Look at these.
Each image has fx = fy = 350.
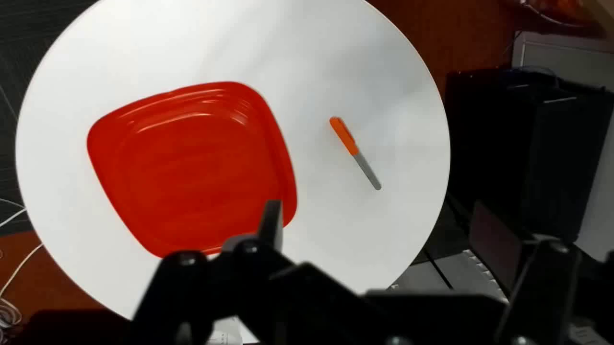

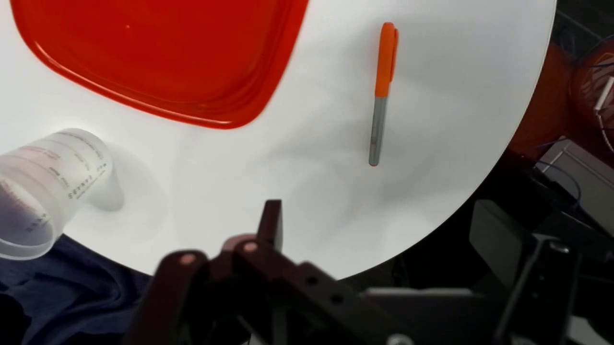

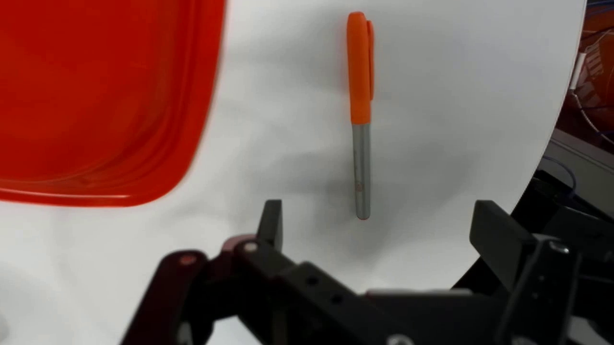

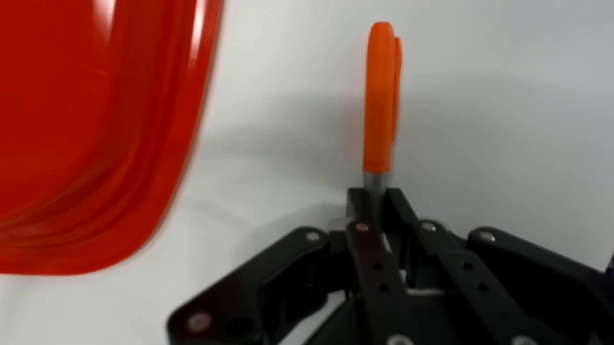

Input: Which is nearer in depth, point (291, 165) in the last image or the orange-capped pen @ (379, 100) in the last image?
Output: The orange-capped pen @ (379, 100) in the last image
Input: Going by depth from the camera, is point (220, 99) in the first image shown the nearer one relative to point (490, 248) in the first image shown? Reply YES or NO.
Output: NO
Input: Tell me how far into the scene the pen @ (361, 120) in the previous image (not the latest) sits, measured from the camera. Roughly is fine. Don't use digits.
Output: Twenty-two centimetres
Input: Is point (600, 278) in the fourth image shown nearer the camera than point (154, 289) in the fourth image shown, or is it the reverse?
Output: Point (600, 278) in the fourth image shown
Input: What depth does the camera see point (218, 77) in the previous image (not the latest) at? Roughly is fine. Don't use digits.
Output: Twenty-one centimetres
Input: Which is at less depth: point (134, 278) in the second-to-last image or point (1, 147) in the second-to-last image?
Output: Point (1, 147) in the second-to-last image
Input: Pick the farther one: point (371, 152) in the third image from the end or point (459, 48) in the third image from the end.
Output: Point (371, 152) in the third image from the end
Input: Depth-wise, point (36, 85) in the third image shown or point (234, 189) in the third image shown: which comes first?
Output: Point (36, 85) in the third image shown
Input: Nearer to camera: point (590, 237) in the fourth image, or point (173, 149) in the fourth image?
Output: Point (173, 149) in the fourth image
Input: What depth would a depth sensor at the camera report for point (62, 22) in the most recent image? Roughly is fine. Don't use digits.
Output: Fourteen centimetres
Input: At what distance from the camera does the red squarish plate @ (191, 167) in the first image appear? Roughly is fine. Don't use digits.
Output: Forty-eight centimetres
